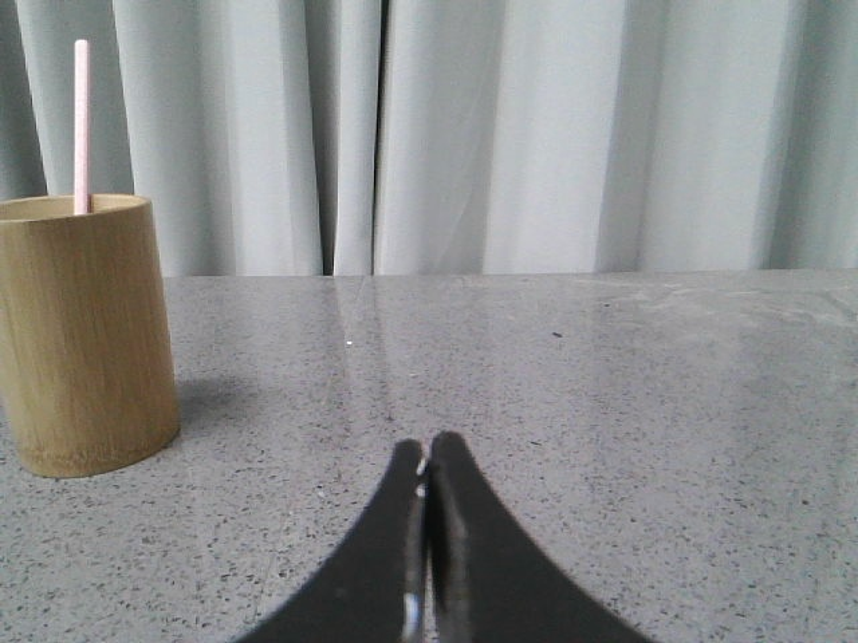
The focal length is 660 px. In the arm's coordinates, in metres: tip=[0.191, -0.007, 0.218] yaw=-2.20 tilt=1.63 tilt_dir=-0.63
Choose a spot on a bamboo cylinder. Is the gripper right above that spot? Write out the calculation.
Bamboo cylinder: pixel (85, 351)
Going straight down, the gripper lands: below the image
Error right in the image ~ -0.166 m
Error up in the image ~ 0.185 m
Image right, in the arm's axes = (cos(yaw), sin(yaw)) = (cos(-2.20), sin(-2.20)) = (-0.589, -0.808)
Image up, in the arm's axes = (-sin(yaw), cos(yaw)) = (0.808, -0.589)
Move = error right * image right + error up * image up = -0.166 * (-0.589, -0.808) + 0.185 * (0.808, -0.589) = (0.247, 0.025) m
Target = tip + move = (0.191, -0.007) + (0.247, 0.025) = (0.438, 0.018) m
Length of the move = sqrt(0.247**2 + 0.025**2) = 0.248 m
Lined up (within 0.02 m)? 0.248 >= 0.02, so no
